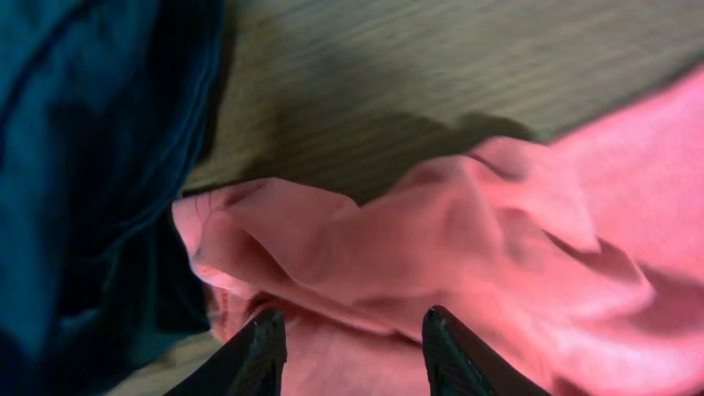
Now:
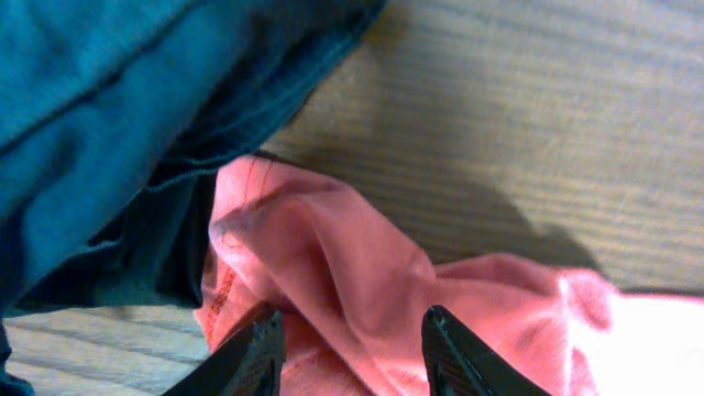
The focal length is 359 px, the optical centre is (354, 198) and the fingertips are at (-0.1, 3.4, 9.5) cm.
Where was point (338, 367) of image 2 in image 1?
[320, 321]
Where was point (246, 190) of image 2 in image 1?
[202, 223]
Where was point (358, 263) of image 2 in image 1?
[286, 234]
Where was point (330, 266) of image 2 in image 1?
[266, 248]
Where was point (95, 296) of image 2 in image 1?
[132, 359]
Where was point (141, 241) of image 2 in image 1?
[140, 298]
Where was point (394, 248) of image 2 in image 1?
[323, 207]
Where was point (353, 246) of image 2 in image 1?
[279, 224]
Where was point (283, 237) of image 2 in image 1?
[223, 245]
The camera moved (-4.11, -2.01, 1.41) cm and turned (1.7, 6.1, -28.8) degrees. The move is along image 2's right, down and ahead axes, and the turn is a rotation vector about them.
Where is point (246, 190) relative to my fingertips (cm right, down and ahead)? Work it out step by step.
In image 1: (202, 223)
Lens distortion: small
Without the rotation = (202, 223) rotated by (-1.7, -6.1, 28.8) degrees = (161, 145)
Disparity in x = 161 - 246 = -85 px
Pixels from centre = 161 - 354 = -193 px
Depth = (focal length × move right - pixels from centre × move ahead) / disparity = (359 × (-4.11) - (-193) × 1.41) / (-85) = (-1475.49 - (-272.13)) / (-85) = -1203.36 / (-85) = 14.2 cm
Right of the camera = (x - centre x) × depth / focal length = (246 - 354) × 14.2 / 359 = -4.3 cm
Down from the camera = (y - centre y) × depth / focal length = (190 - 198) × 14.2 / 359 = -0.3 cm
Offset = (right, down, depth) - fingertips = (-4.3, -0.3, 14.2) - (-0.1, 3.4, 9.5) = (-4.2, -3.7, 4.7) cm
Would closing now pinch that exact spot? no
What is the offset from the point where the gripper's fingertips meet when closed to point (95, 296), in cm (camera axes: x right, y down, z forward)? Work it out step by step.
In image 1: (132, 359)
Lens distortion: small
Without the rotation = (132, 359) rotated by (-1.7, -6.1, 28.8) degrees = (14, 236)
Disparity in x = 14 - 95 = -81 px
Pixels from centre = 14 - 354 = -340 px
Depth = (focal length × move right - pixels from centre × move ahead) / disparity = (359 × (-4.11) - (-340) × 1.41) / (-81) = (-1475.49 - (-479.4)) / (-81) = -996.09 / (-81) = 12.3 cm
Right of the camera = (x - centre x) × depth / focal length = (95 - 354) × 12.3 / 359 = -8.9 cm
Down from the camera = (y - centre y) × depth / focal length = (296 - 198) × 12.3 / 359 = 3.4 cm
Offset = (right, down, depth) - fingertips = (-8.9, 3.4, 12.3) - (-0.1, 3.4, 9.5) = (-8.8, 0.0, 2.8) cm
Would closing now pinch that exact spot? no
